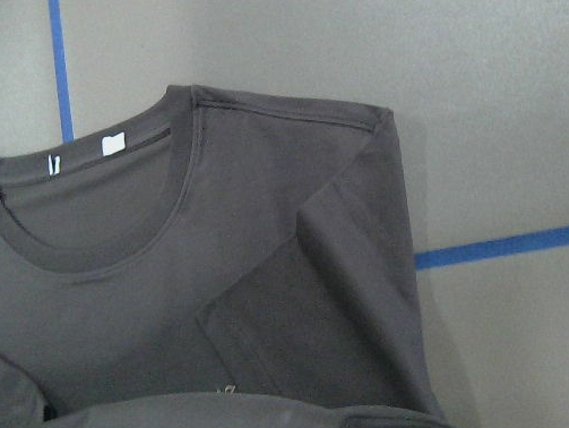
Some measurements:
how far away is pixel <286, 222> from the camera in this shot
13.0in
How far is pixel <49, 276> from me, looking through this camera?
15.4in
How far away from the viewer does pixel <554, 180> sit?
11.3in
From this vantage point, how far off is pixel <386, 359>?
11.9in
